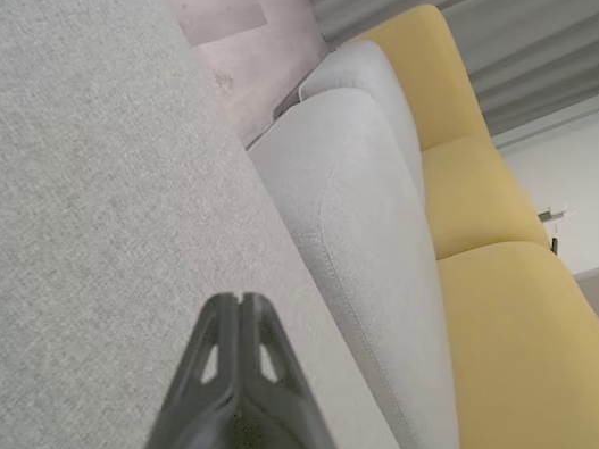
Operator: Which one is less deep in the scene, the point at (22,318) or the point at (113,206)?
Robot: The point at (22,318).
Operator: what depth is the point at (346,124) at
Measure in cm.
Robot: 115.8 centimetres.
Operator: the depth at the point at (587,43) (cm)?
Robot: 345.7 centimetres.
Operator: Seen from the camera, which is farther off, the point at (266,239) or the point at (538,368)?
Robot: The point at (538,368).
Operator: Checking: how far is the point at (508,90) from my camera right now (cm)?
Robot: 360.4 centimetres.
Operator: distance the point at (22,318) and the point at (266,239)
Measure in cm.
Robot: 22.3 centimetres.
